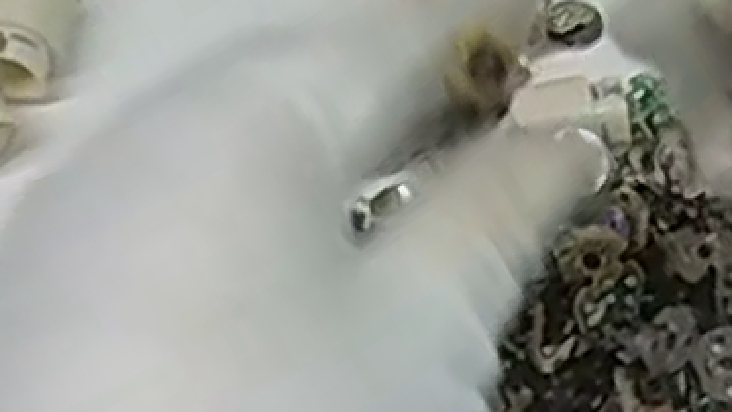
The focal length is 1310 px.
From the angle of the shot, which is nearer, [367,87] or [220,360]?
[220,360]

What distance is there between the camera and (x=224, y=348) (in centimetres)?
15.9

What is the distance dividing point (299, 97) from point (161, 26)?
163 millimetres

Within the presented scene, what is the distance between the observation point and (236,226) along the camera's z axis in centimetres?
16.6

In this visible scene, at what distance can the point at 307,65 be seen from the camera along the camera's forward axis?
0.187 meters

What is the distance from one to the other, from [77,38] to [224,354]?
186mm

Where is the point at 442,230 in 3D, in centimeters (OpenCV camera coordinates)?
(1.1, 0.4, 18.8)

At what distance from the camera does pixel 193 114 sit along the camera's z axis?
0.569 feet

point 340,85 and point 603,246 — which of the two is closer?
point 340,85

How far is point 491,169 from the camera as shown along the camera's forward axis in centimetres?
19.8

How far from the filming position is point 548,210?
0.201 meters

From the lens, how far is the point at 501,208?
19.8 cm

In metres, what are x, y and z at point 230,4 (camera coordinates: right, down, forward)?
(-0.034, -0.051, 0.339)

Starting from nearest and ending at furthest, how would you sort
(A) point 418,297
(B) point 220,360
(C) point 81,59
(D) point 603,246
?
(B) point 220,360
(A) point 418,297
(D) point 603,246
(C) point 81,59

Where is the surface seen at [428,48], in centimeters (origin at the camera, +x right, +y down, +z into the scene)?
(1.0, -2.4, 20.3)

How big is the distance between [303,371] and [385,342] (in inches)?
0.54

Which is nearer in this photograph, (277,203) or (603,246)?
(277,203)

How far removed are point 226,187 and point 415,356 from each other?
33 millimetres

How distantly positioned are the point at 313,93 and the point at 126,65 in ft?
0.518

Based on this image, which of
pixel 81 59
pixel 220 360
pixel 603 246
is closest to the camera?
pixel 220 360

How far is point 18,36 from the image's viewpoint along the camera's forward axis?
1.021ft

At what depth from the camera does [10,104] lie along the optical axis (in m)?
0.319
